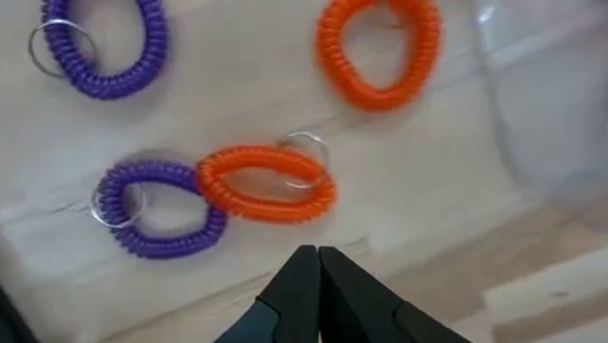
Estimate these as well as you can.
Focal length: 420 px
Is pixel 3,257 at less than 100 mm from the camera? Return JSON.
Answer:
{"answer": false}
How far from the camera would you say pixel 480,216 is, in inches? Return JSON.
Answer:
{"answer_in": 8.7}
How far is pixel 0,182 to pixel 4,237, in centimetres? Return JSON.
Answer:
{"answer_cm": 2.8}
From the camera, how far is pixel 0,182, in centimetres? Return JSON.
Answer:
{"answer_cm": 18.9}
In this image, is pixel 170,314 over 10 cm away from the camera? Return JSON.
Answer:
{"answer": true}
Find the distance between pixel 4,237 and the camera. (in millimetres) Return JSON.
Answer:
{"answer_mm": 194}
